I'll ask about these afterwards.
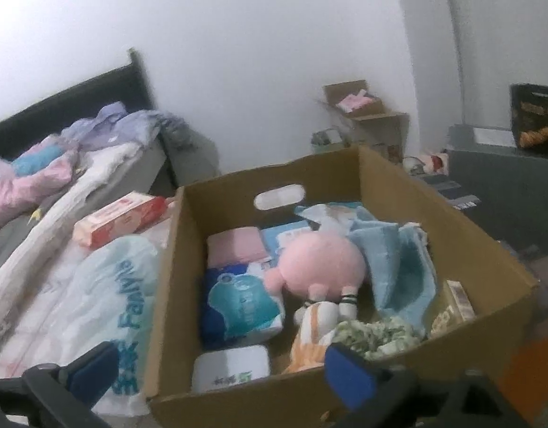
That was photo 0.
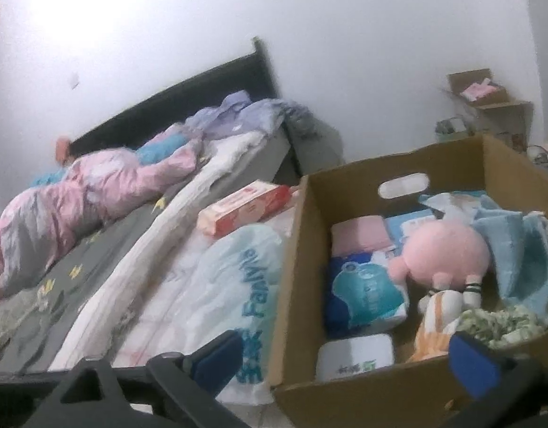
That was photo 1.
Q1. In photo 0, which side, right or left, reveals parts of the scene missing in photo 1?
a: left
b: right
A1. b

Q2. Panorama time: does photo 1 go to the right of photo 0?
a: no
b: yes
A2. a

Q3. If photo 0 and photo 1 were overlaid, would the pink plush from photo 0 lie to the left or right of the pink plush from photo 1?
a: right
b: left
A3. b

